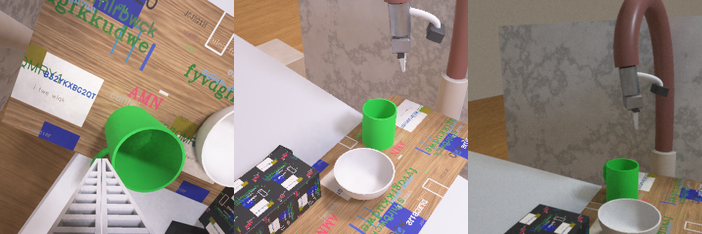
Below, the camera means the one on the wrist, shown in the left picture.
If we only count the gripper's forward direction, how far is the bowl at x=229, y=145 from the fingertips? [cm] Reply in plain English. Along the tool axis, the bowl at x=229, y=145 sits beyond the tool tip by 17.0 cm.
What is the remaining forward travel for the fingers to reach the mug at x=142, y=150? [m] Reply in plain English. Projected onto the approach axis, the distance from the fingertips to the mug at x=142, y=150 comes to 0.153 m.
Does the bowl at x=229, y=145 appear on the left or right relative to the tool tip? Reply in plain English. Horizontally, the bowl at x=229, y=145 is offset from the gripper to the right.
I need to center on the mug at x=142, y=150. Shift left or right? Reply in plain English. Aligning the TCP with the mug at x=142, y=150 requires a shift to the right.
